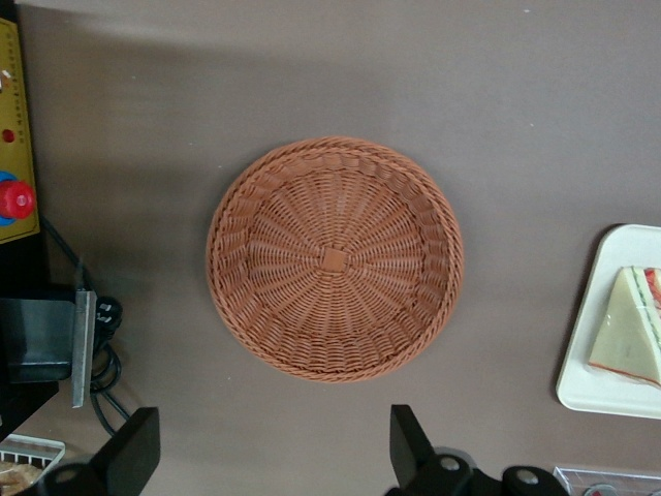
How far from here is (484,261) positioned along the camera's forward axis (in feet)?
1.673

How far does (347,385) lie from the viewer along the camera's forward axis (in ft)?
1.832

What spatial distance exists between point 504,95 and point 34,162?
1.850 feet

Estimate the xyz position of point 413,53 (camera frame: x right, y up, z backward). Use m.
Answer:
(0.090, 0.225, -0.448)

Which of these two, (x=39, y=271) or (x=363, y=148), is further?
(x=39, y=271)

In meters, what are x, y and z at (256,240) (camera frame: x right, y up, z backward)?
(-0.094, 0.016, -0.493)

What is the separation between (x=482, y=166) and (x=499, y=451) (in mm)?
412

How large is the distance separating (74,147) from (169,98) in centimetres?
13.2

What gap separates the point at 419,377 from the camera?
0.554m

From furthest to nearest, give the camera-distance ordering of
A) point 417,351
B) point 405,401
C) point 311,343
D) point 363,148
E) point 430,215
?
point 405,401 > point 311,343 > point 417,351 > point 430,215 > point 363,148

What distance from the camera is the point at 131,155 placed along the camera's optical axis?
48.0cm

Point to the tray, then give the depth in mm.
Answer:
[605,383], 550 mm

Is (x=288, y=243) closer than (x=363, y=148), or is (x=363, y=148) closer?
(x=363, y=148)

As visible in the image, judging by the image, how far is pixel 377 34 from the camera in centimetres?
44.4

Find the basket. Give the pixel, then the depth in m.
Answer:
[336, 273], 0.500 m

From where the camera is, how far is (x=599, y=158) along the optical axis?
475 millimetres

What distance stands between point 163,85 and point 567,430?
2.317ft

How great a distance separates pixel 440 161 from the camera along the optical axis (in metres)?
0.478

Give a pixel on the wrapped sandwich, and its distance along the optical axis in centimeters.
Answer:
[629,329], 48.3 centimeters

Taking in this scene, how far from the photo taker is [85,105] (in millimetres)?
466
